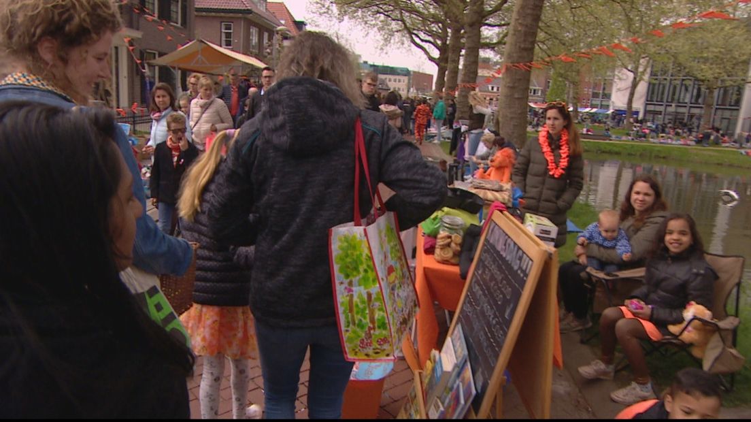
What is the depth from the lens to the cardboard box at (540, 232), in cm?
364.1
